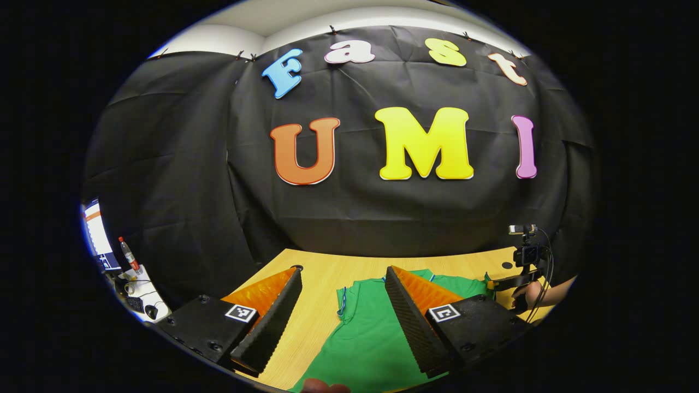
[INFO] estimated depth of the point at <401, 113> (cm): 52.4
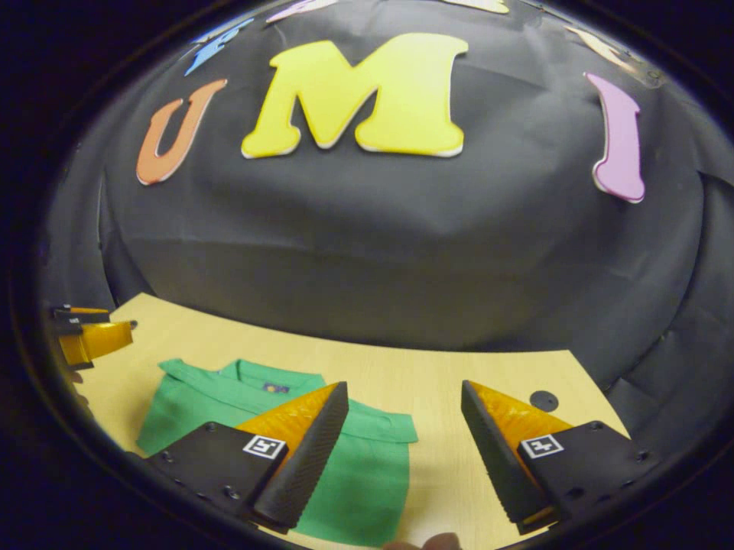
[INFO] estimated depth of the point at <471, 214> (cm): 31.0
